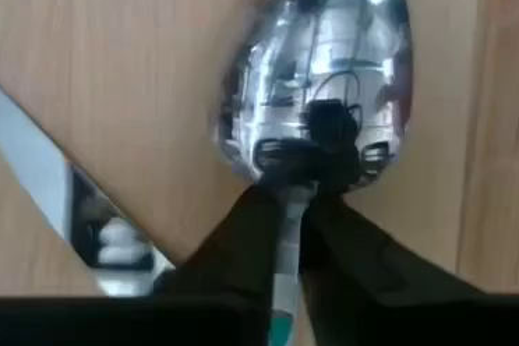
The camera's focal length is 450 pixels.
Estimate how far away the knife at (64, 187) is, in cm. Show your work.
Physical size ≈ 1.3 cm
Endpoints: (40, 210), (83, 170)
Apparent size = √((83 - 40)² + (210 - 170)²) = 59 px
Distance = focal length × physical size / apparent size = 450 × 1.3 / 59 = 9.9 cm
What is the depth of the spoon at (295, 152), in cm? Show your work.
Physical size ≈ 3.4 cm
Endpoints: (216, 143), (386, 164)
Apparent size = √((386 - 216)² + (164 - 143)²) = 171 px
Distance = focal length × physical size / apparent size = 450 × 3.4 / 171 = 8.9 cm
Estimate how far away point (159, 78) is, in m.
0.091
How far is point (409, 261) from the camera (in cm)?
6.7
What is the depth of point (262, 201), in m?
0.091
